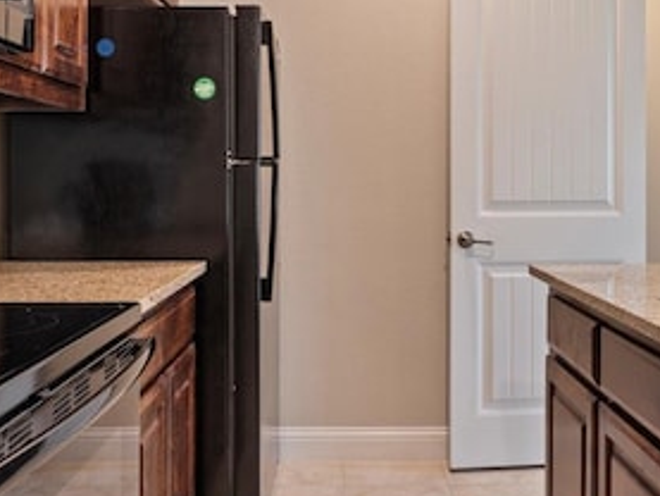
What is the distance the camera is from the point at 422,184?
323 centimetres

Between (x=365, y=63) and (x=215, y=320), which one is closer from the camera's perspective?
(x=215, y=320)

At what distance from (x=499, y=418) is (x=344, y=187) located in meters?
1.03

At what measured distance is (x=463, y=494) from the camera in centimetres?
299

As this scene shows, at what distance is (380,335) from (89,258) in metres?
1.25

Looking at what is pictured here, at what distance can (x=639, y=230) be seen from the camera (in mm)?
3108

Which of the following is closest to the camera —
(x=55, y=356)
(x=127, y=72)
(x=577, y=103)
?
(x=55, y=356)

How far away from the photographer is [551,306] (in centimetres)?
211

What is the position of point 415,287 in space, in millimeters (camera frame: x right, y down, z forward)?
(334, 143, 3273)

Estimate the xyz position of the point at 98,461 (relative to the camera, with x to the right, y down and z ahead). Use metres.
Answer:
(-0.37, 0.34, 1.44)

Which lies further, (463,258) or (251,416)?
(463,258)

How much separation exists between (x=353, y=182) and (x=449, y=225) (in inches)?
15.7

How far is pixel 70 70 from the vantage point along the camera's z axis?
7.13 ft

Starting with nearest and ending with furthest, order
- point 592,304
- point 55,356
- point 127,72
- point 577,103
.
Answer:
point 55,356, point 592,304, point 127,72, point 577,103

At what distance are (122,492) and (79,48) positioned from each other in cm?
119

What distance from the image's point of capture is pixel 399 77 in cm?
319

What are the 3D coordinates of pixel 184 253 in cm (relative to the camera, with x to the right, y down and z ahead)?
(-41, 1, 245)

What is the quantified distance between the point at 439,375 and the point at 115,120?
1.61m

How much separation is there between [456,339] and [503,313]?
0.20 metres

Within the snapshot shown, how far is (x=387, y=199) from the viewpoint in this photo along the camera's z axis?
3.24 metres

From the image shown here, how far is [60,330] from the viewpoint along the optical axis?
140cm

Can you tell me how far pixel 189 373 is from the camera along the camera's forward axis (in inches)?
92.4

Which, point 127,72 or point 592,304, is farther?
point 127,72
